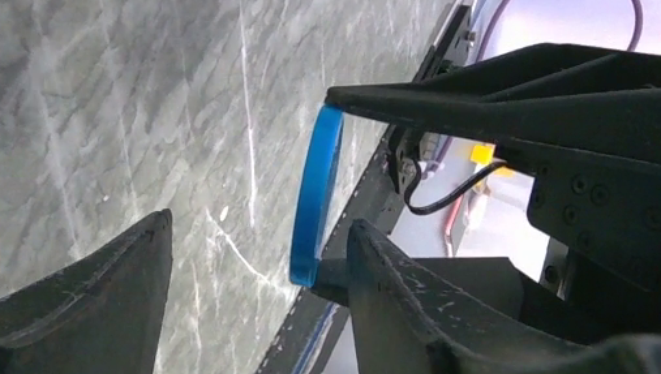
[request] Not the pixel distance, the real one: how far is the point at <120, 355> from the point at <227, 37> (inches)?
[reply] Looks like 6.4in.
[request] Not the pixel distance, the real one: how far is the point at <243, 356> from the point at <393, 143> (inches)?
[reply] Looks like 8.6in.
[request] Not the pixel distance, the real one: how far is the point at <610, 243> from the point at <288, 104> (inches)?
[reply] Looks like 7.0in.
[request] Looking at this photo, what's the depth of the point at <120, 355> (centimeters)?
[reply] Somewhere near 10.2cm.
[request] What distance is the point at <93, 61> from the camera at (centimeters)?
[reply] Roughly 17.2cm from the viewpoint.
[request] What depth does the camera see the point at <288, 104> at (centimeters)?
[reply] 30.0cm or so.
